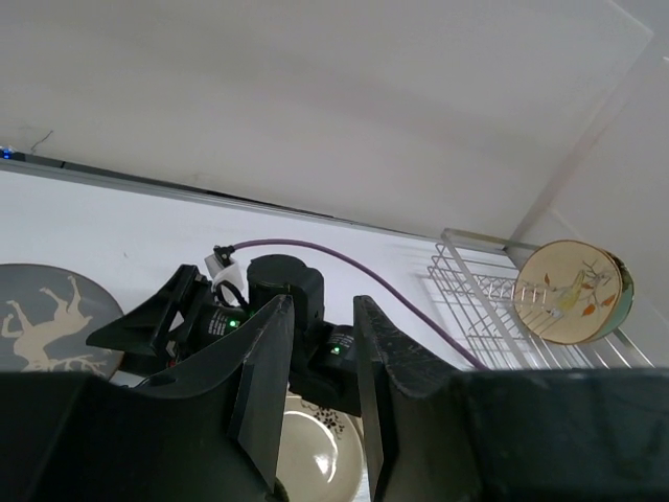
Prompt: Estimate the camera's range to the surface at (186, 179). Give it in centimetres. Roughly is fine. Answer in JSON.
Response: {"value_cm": 74}

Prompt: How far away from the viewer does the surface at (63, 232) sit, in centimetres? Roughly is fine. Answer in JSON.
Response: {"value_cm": 55}

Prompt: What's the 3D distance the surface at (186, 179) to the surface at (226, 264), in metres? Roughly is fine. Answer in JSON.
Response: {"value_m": 0.33}

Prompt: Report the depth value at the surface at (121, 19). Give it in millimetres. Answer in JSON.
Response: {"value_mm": 551}

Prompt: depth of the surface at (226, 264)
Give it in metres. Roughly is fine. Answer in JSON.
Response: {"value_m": 0.48}

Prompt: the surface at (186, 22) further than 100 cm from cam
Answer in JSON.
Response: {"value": false}

